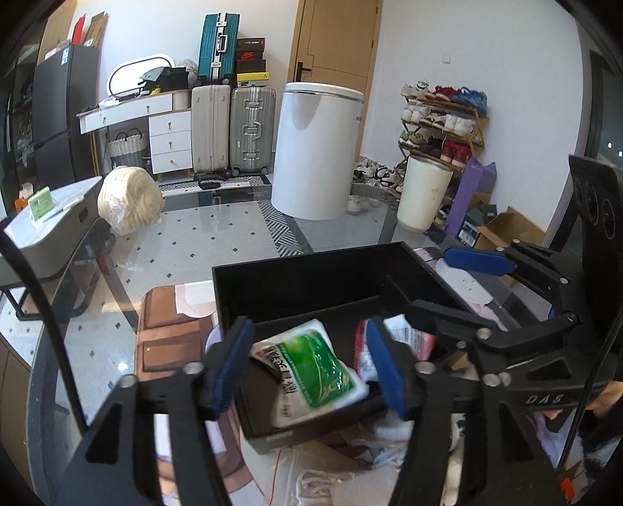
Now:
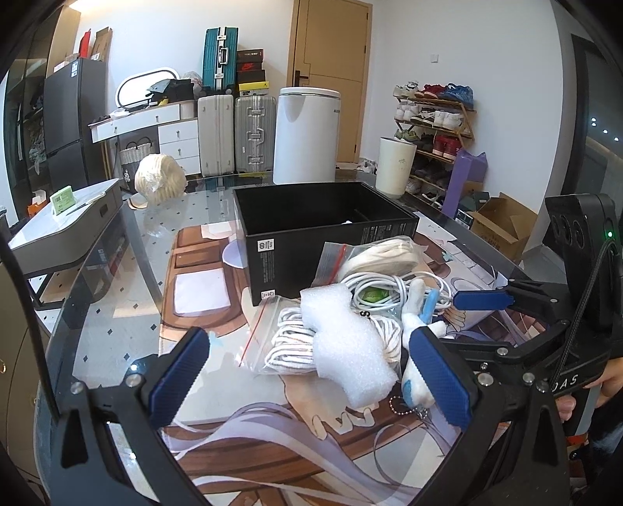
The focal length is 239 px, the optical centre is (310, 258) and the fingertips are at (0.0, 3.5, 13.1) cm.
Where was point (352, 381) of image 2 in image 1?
out of view
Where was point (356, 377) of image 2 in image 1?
out of view
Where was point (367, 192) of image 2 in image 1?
[408, 258]
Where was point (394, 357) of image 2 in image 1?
out of view
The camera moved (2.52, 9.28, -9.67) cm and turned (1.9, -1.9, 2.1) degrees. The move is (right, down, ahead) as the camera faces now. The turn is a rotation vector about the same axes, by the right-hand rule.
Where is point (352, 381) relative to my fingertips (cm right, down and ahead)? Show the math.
Same point in image 1: out of view, so can't triangulate
Estimated depth ~ 11.1 cm
Right of the camera ~ 2.2 cm
Down from the camera ~ 6.4 cm
From the fingertips = (right, down, depth) - fingertips = (2.2, 6.4, 11.1) - (0.0, 3.5, 13.1) = (2.2, 2.9, -2.0) cm
Between the fingers? no
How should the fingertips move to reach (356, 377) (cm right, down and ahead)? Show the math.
Same point in image 1: out of view, so can't triangulate
Estimated depth ~ 11.1 cm
Right of the camera ~ 2.4 cm
Down from the camera ~ 6.2 cm
From the fingertips = (right, down, depth) - fingertips = (2.4, 6.2, 11.1) - (0.0, 3.5, 13.1) = (2.4, 2.7, -2.0) cm
Between the fingers? no
